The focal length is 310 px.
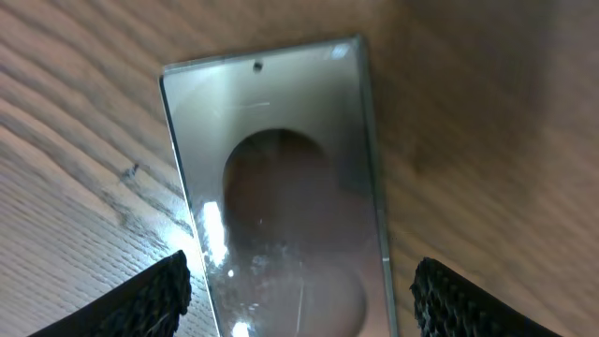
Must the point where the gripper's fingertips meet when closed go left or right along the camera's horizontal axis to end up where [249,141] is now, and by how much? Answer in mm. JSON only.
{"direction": "left", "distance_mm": 21}

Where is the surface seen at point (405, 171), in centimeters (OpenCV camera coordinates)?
(4.5, 0.1, 13.0)

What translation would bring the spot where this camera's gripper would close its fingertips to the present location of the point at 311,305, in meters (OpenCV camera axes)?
(0.005, 0.030, 0.046)

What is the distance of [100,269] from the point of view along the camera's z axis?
0.137 m

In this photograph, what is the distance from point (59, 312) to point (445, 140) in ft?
0.628

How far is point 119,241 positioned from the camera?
135 mm

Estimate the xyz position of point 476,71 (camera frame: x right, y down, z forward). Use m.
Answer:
(0.072, -0.040, 0.123)

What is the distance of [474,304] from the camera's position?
6.8 cm

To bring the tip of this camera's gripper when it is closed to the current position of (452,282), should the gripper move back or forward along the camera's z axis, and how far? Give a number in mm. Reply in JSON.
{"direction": "back", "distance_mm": 17}

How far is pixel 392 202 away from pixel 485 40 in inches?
2.97

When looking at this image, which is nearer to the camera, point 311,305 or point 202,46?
point 202,46

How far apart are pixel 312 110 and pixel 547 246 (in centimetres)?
12.3

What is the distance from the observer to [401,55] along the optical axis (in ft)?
0.400

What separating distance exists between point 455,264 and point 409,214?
33mm

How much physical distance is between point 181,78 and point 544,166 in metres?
0.157

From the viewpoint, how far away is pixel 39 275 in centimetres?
13.7

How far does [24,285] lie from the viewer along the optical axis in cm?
13.8

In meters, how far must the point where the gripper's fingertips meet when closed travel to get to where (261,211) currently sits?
0.043

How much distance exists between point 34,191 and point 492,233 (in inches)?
7.99

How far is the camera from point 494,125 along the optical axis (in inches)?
5.01

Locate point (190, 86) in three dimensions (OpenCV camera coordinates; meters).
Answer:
(-0.045, -0.033, 0.122)

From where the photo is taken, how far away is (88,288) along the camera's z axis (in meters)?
0.139

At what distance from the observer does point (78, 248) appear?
0.444ft
